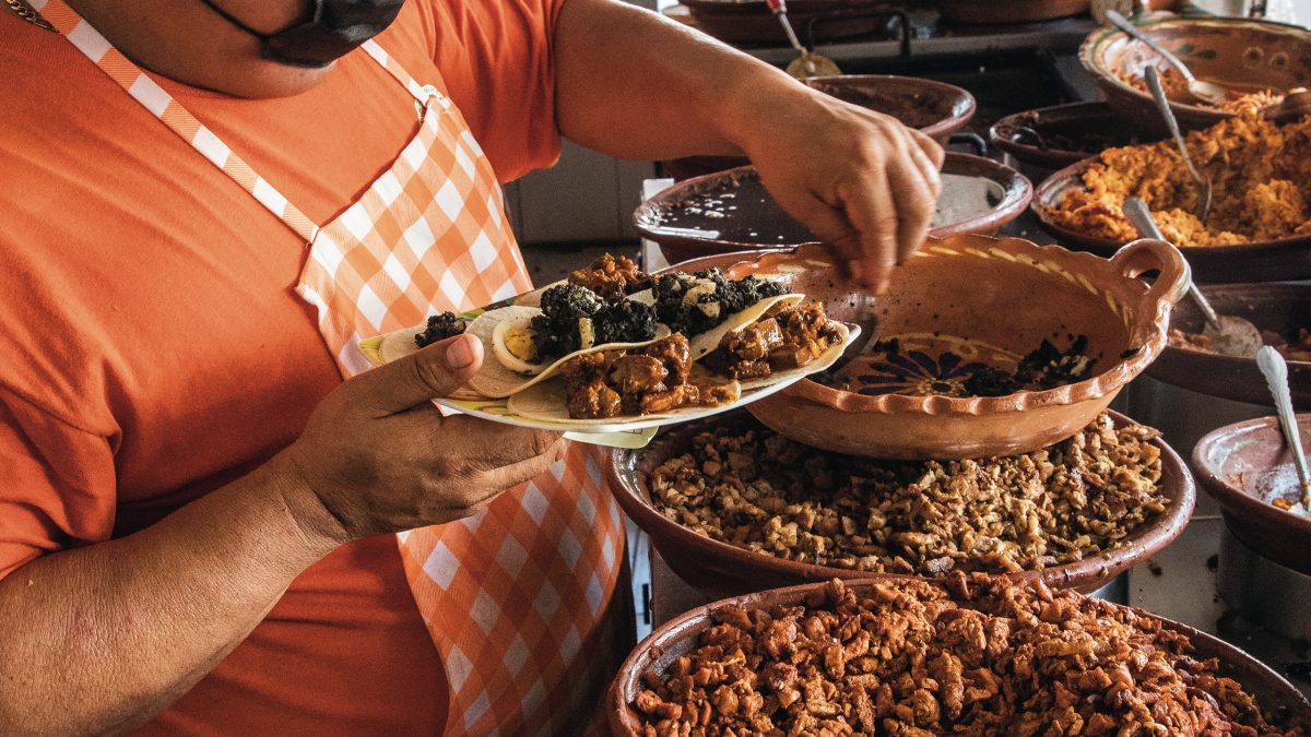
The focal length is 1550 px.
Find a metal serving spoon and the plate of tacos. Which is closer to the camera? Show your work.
Metal serving spoon: pixel (1215, 324), depth ≈ 120.9 cm
Plate of tacos: pixel (630, 349), depth ≈ 84.1 cm
Comparison: 84.1 < 120.9
Closer: plate of tacos
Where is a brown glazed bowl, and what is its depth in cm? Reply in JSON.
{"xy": [768, 569], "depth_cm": 90.1}
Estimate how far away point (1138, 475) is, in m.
0.969
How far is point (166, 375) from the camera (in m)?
0.827
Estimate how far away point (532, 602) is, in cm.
100.1
